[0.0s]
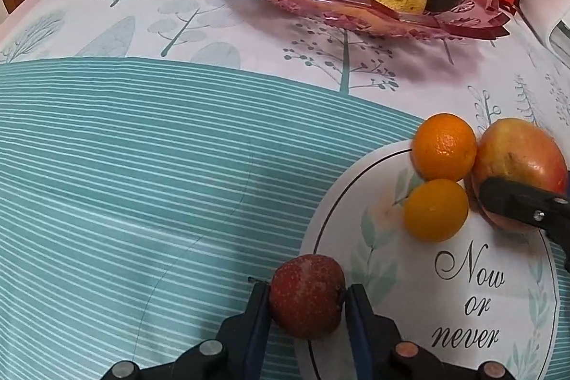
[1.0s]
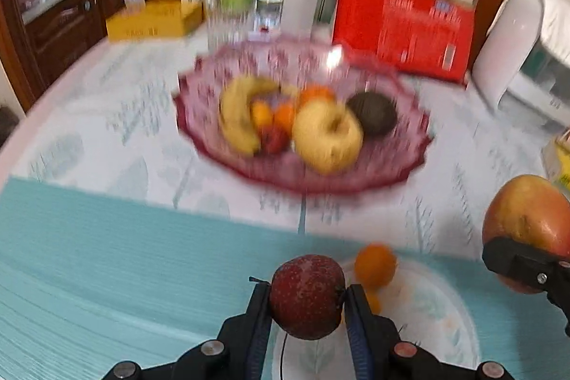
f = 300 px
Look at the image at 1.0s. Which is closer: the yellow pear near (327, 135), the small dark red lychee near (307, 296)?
The closer one is the small dark red lychee.

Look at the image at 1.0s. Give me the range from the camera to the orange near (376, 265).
It's roughly 23.7 centimeters from the lens.

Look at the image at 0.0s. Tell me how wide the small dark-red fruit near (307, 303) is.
The small dark-red fruit near (307, 303): about 2.7 centimeters.

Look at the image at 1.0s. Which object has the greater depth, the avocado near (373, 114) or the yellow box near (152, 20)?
It's the yellow box.

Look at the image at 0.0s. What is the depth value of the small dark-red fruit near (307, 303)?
Around 9.9 centimeters.

